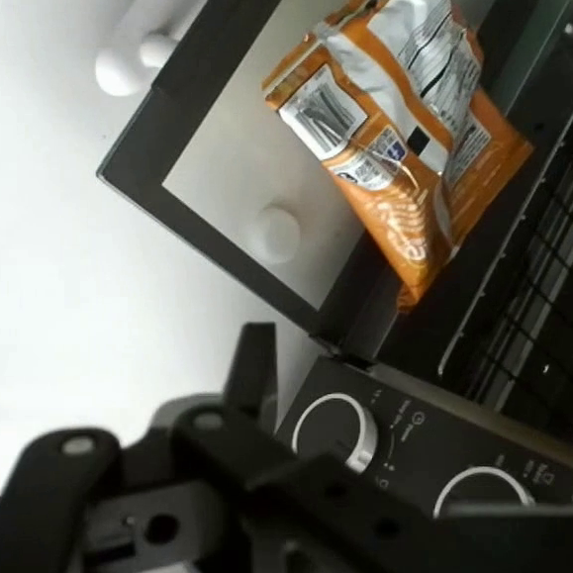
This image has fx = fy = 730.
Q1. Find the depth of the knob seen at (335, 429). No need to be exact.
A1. Maybe 14 in.

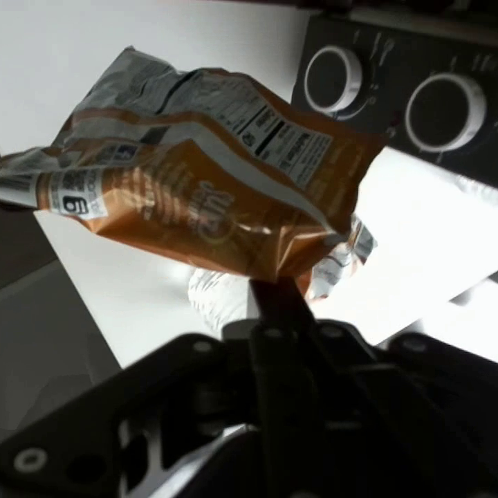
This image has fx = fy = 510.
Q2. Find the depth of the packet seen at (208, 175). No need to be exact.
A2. Maybe 6 in.

